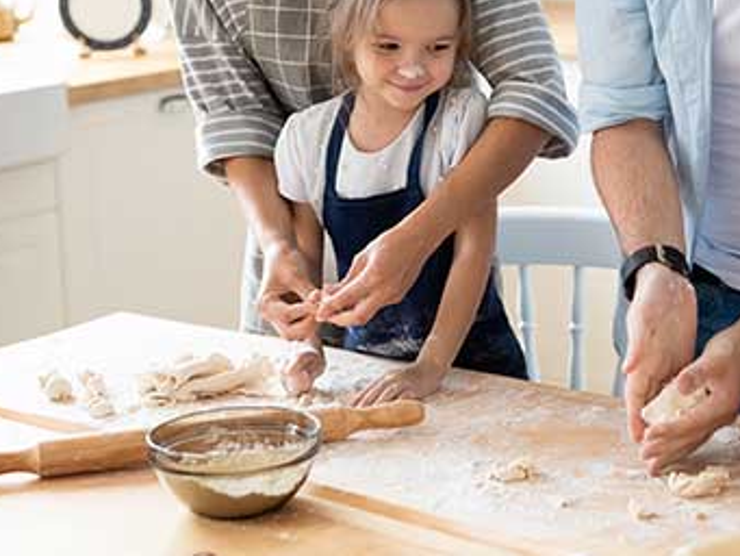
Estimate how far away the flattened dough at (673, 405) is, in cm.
165.8
